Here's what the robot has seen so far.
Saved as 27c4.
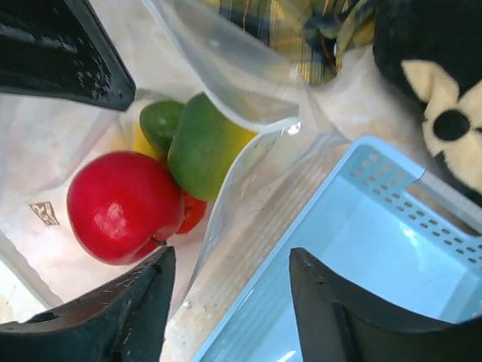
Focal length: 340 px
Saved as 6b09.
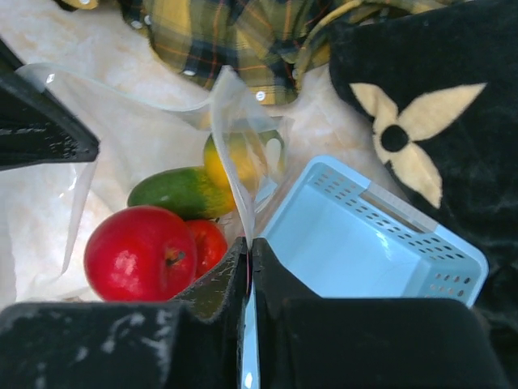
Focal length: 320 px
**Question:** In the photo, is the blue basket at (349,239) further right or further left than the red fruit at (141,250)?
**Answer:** Right.

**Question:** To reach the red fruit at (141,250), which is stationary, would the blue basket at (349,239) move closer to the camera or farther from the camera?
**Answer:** Closer.

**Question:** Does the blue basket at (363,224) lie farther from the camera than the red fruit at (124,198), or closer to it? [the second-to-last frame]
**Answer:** Farther.

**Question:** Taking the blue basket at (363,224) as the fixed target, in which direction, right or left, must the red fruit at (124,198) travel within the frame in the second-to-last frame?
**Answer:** Right.

